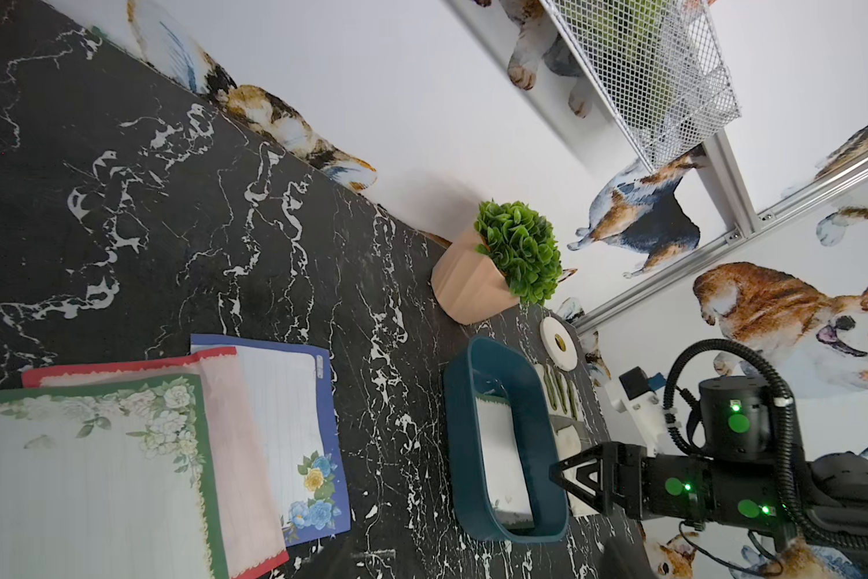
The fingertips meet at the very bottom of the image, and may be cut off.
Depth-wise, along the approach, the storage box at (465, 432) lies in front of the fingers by 296 millimetres.
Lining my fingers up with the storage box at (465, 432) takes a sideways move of 15 millimetres left.
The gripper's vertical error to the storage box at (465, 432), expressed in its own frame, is 207 millimetres down.
